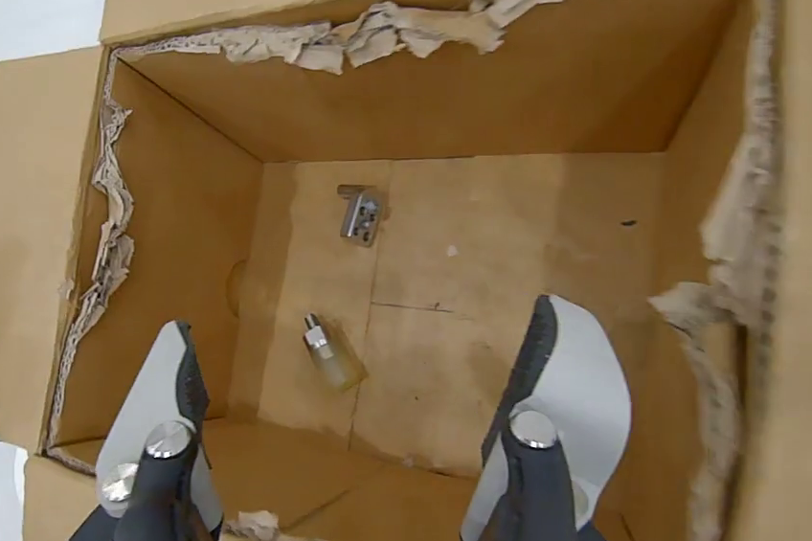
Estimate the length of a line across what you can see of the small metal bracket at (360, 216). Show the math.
Actual size ≈ 4.1 cm
Opposite edges: (360, 186), (360, 245)
Apparent size = 245 - 186 = 59 px
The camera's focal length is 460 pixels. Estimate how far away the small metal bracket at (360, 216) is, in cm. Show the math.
Depth = focal length * actual size / apparent size = 460 * 4.1 / 59 = 32.0 cm
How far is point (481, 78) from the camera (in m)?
0.222
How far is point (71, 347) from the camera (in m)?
0.244
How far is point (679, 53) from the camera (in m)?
0.180
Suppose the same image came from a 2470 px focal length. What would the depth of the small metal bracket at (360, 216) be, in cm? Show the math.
Depth = focal length * actual size / apparent size = 2470 * 4.1 / 59 = 171.6 cm
